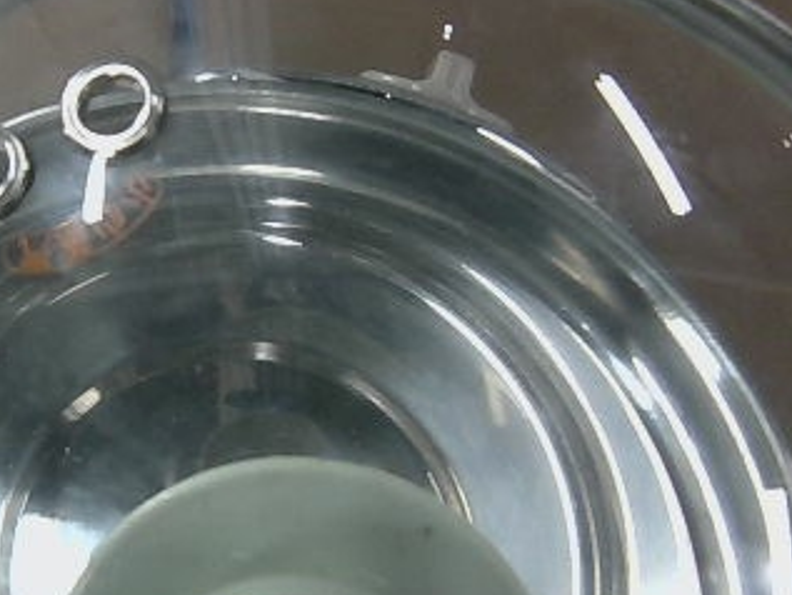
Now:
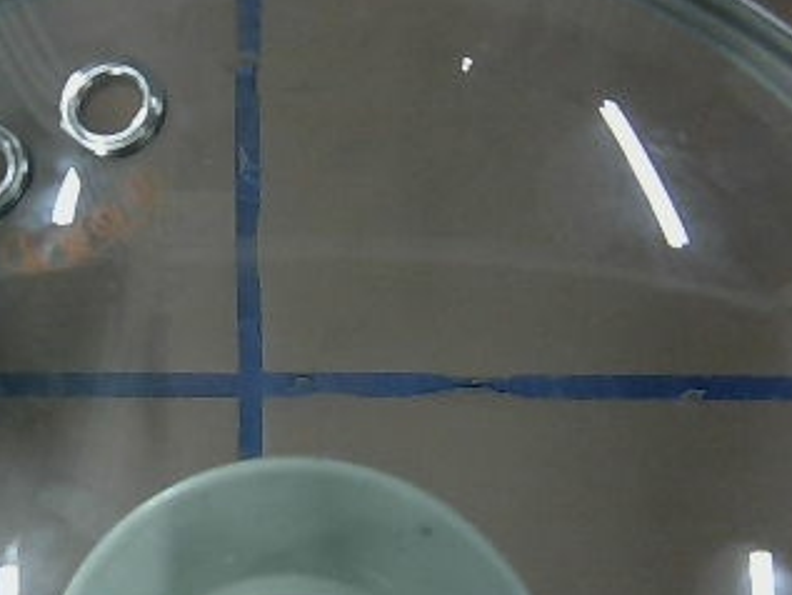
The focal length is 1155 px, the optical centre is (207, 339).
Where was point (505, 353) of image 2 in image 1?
out of view
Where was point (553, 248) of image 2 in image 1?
out of view
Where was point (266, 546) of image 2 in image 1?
moved
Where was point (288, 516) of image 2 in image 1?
moved
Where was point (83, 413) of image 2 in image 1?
out of view
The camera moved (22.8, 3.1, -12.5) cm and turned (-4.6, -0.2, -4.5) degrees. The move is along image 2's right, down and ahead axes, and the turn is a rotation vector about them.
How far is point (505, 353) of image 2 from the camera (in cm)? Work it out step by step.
Match in image 1: out of view, so can't triangulate
Estimated depth ≈ 46.4 cm
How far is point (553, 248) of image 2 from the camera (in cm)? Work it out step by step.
Match in image 1: out of view, so can't triangulate
Estimated depth ≈ 45.5 cm
